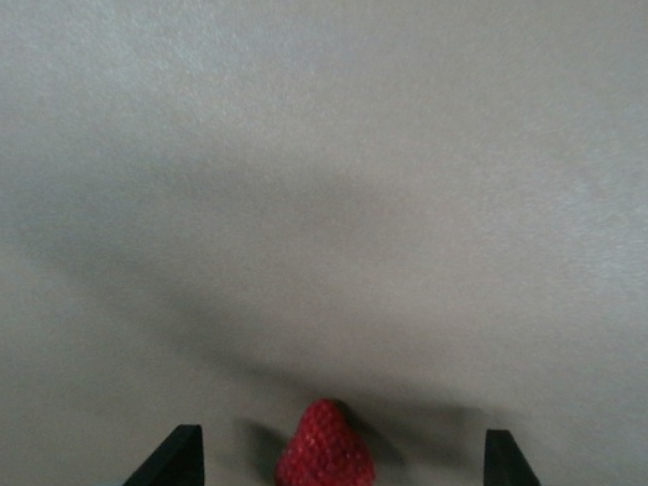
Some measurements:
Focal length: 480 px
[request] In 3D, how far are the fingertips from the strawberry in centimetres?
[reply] 2.3
